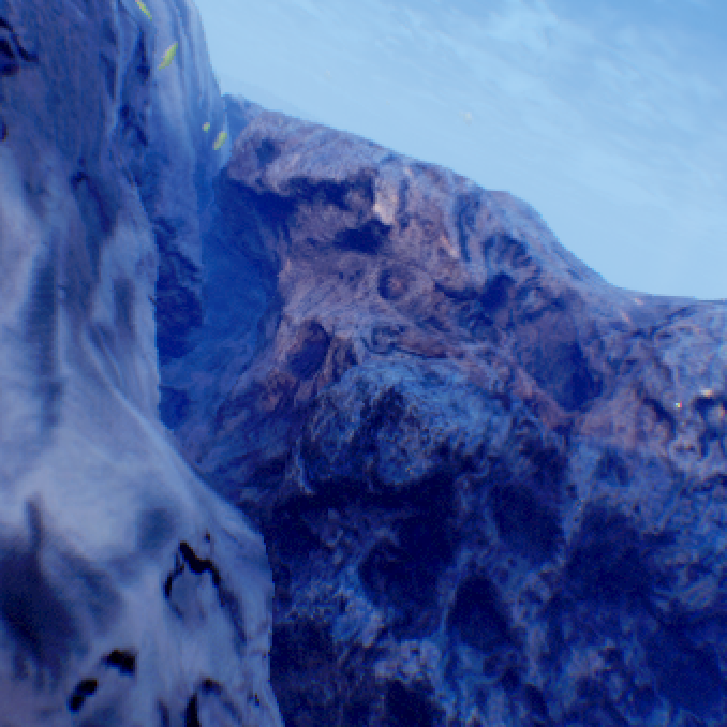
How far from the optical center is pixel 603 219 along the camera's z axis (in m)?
77.9

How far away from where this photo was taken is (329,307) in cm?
524

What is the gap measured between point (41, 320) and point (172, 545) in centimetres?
95

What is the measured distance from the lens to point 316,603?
3.78 m

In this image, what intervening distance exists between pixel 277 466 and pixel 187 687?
80.7 inches

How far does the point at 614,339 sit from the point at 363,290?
205cm

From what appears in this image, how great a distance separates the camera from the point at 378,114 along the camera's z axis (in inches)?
2926

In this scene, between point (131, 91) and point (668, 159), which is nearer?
point (131, 91)

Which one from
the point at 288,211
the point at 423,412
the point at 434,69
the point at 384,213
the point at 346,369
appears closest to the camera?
the point at 423,412

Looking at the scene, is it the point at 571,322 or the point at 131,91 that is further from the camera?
the point at 571,322

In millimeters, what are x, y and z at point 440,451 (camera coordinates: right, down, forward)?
(420, 463, 3976)

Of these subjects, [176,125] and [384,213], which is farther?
[176,125]

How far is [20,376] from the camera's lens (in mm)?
2226

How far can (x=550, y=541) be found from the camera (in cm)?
432

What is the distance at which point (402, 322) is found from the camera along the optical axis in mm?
4985

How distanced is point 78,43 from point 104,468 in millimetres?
2036

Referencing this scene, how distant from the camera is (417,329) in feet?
16.5

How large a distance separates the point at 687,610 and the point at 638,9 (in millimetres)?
23443

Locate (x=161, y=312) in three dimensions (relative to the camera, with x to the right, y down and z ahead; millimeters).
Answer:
(-1906, -513, 6328)

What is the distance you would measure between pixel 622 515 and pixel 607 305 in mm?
2264

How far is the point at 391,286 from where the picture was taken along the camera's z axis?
5375 mm

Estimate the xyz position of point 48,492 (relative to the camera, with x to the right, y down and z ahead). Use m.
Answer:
(-0.94, 0.37, 2.05)

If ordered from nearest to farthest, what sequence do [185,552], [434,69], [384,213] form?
[185,552] → [384,213] → [434,69]
